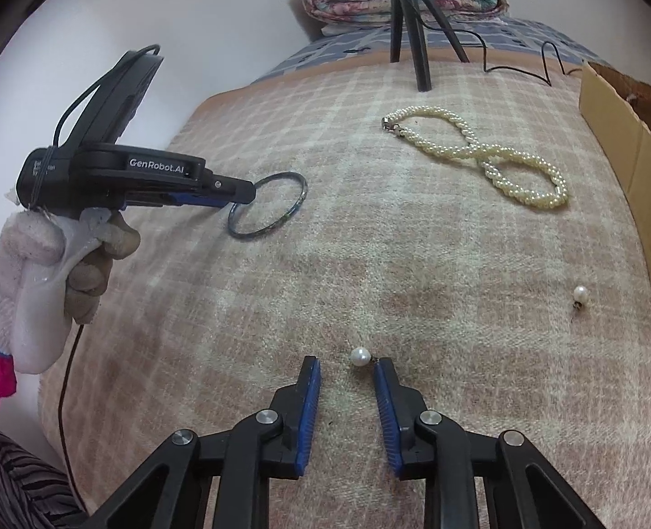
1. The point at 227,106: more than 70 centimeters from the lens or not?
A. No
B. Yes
A
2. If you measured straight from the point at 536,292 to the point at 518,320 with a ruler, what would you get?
1.8 centimeters
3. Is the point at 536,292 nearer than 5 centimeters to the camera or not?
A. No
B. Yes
A
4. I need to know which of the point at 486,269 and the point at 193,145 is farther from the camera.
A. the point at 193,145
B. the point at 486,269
A
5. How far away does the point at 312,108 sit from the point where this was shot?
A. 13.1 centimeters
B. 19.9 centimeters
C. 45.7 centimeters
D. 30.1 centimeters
D
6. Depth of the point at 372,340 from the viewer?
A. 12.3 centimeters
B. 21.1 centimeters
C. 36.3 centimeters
A
